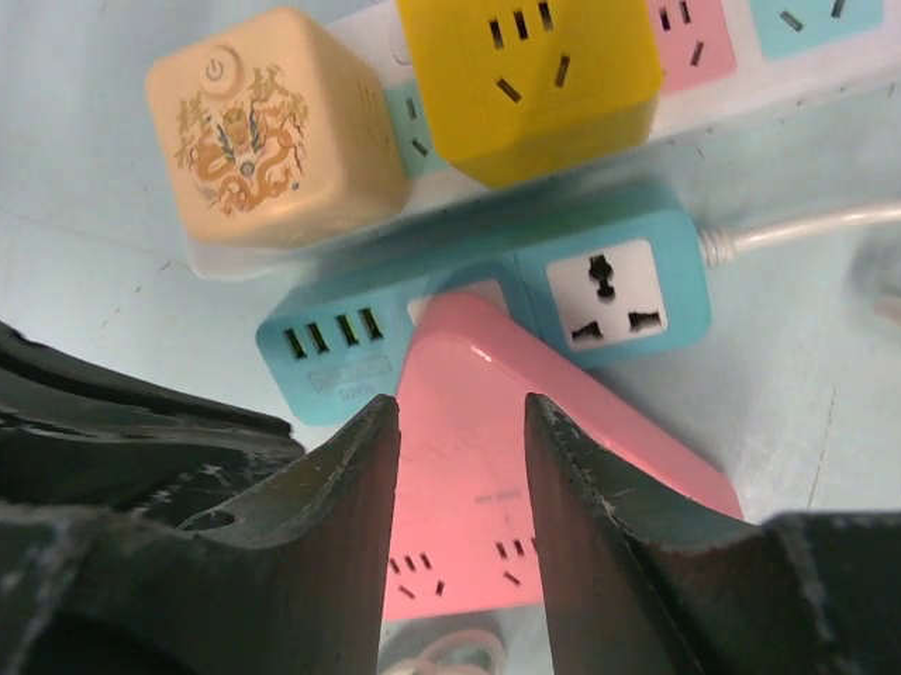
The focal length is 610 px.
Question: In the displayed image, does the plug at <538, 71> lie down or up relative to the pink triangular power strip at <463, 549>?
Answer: Up.

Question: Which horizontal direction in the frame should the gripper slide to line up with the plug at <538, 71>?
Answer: Right.

